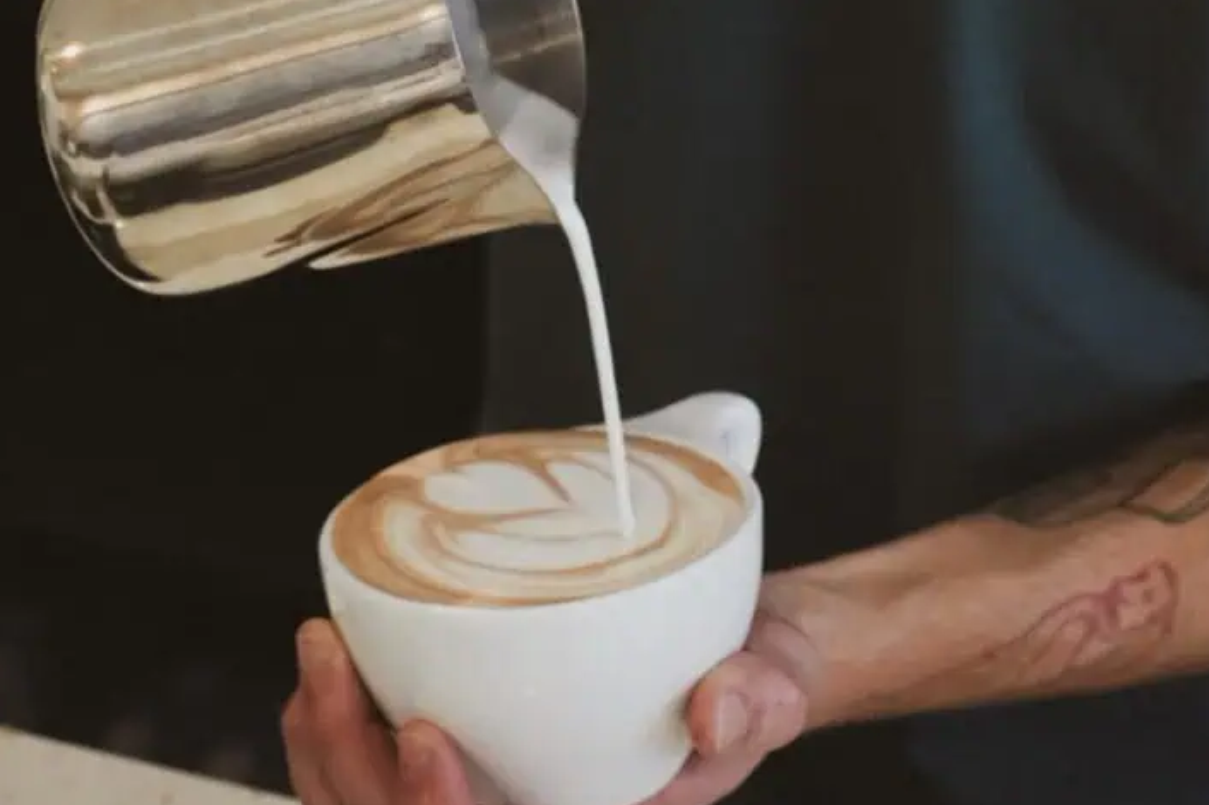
> How long is the cup rim located at column 557, row 605 in actual size? Use cm.
10.4
